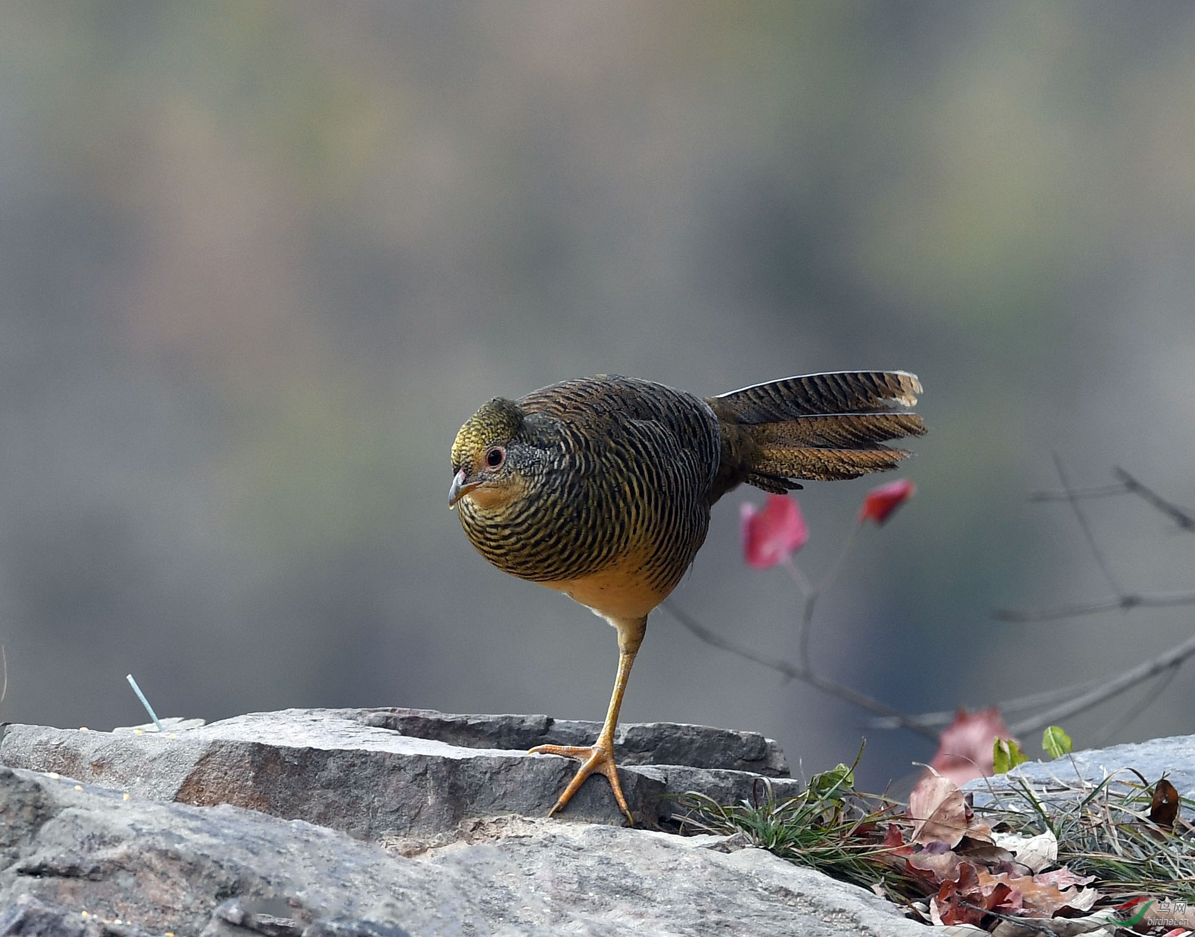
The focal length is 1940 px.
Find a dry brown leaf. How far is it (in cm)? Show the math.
Pixel: (1041, 893)
Endpoints: (979, 877), (1094, 903)
Size in the image = √((1094 − 979)² + (903 − 877)²) = 118 px
Real size ≈ 6.0 cm
Distance from the camera = focal length × real size ÷ size in the image = 1940 × 6.0 ÷ 118 = 98.6 cm
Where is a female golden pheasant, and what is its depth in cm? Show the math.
Pixel: (653, 486)
Endpoints: (484, 553), (914, 378)
Size in the image = √((914 − 484)² + (553 − 378)²) = 464 px
Real size ≈ 27.5 cm
Distance from the camera = focal length × real size ÷ size in the image = 1940 × 27.5 ÷ 464 = 115.0 cm
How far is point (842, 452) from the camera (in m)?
1.31
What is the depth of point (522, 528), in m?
1.08
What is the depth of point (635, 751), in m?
1.21
